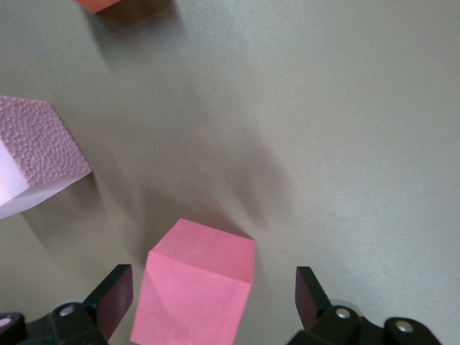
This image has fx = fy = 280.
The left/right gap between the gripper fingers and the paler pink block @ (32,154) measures 11 centimetres to the left.
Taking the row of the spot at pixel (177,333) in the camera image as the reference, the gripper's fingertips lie above it.
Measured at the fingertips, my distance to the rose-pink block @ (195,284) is 2 centimetres.
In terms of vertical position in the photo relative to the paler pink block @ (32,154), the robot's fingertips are further down.
